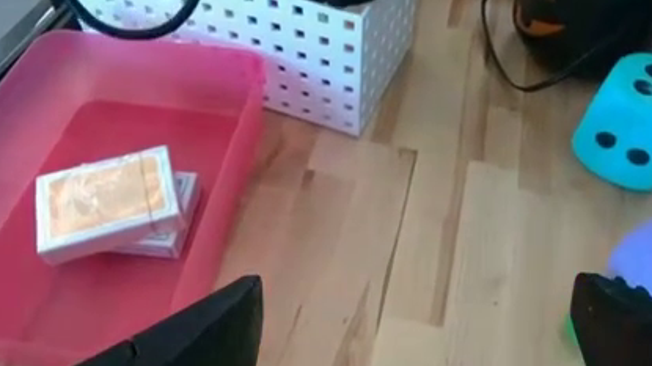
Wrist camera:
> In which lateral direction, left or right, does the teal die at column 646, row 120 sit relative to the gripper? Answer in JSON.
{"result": "right"}
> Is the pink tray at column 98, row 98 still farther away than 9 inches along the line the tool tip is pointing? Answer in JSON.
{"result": true}
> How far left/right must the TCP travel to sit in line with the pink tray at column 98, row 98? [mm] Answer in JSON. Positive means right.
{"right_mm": -261}
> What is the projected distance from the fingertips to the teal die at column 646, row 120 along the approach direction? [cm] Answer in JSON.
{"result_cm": 28.1}
